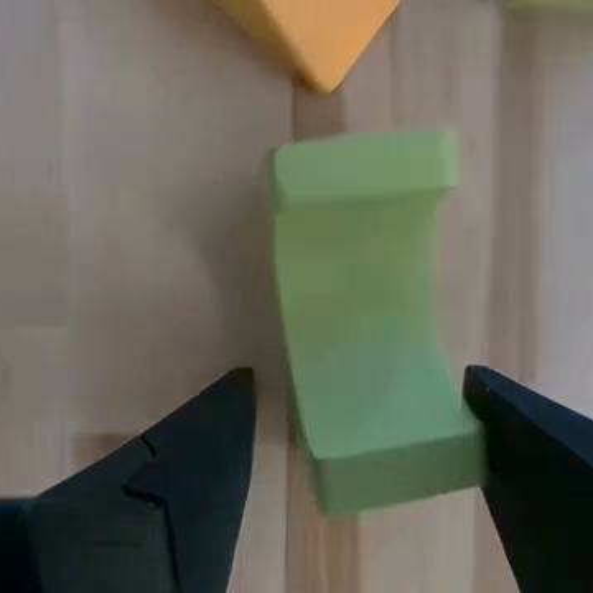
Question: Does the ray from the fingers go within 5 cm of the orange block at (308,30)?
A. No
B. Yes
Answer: A

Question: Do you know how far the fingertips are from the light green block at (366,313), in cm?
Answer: 1.8 cm.

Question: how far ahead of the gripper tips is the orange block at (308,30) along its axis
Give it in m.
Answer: 0.010 m.

